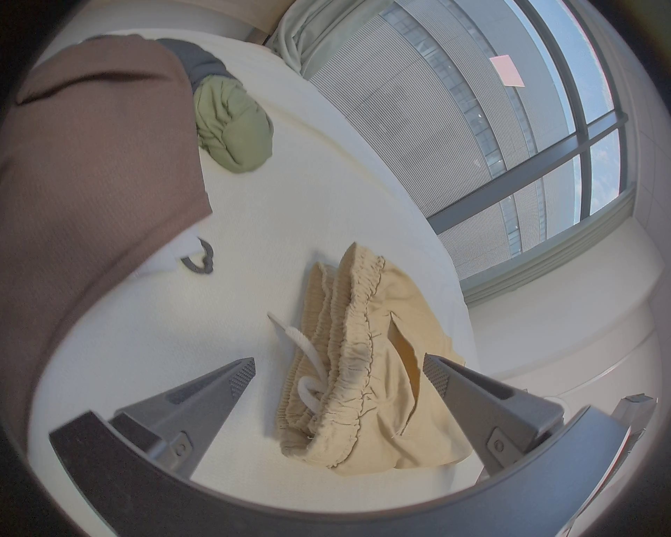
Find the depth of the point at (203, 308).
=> Approximately 93 mm.
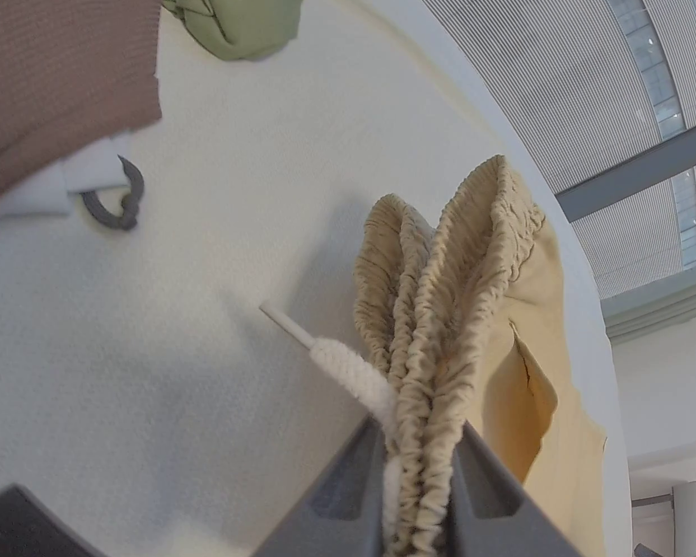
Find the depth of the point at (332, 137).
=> Approximately 163 mm.
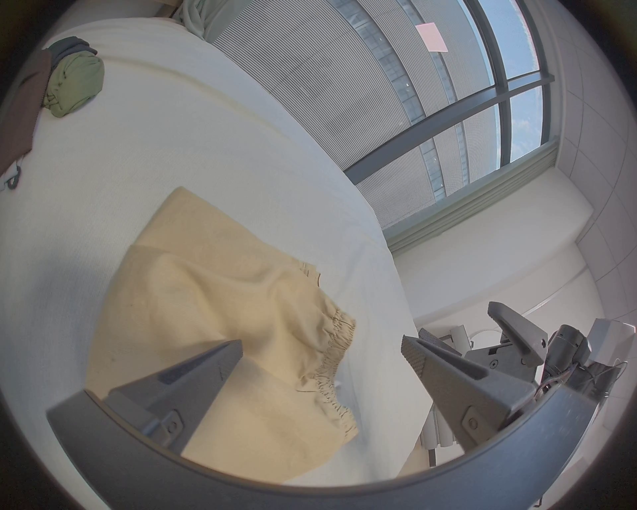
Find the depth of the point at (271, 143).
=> Approximately 378 mm.
